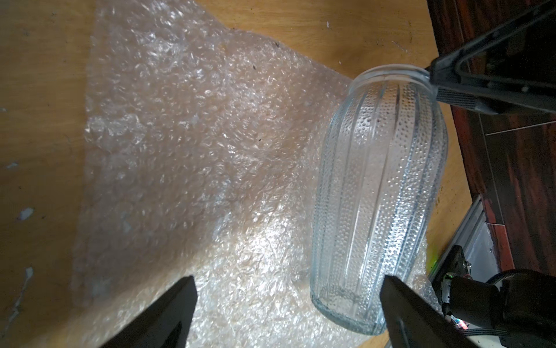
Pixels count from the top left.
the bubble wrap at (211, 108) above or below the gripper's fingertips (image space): above
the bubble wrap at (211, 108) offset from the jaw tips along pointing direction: 100 mm
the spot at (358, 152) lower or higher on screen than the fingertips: higher
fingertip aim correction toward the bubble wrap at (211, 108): 56 mm left, 62 mm up
